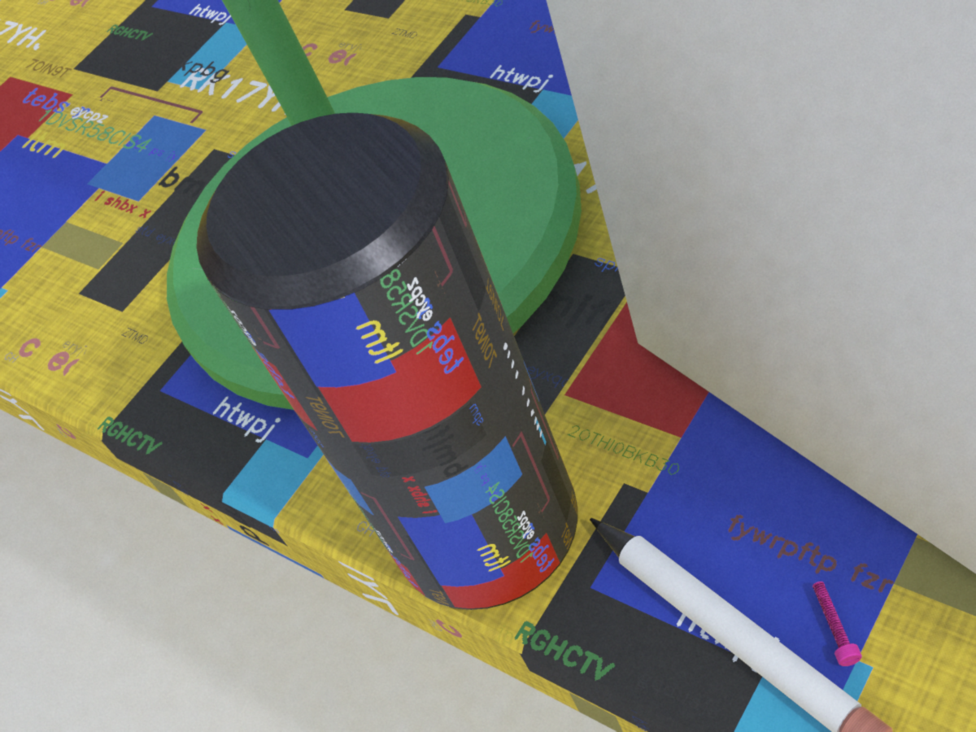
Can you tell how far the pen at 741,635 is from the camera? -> Roughly 28.9 cm.
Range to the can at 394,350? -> It's 23.7 cm away.
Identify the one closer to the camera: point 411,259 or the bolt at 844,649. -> Point 411,259 is closest.
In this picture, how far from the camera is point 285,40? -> The depth is 34.6 cm.
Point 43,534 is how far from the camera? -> Roughly 139.7 cm.
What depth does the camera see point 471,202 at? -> About 39.5 cm from the camera.
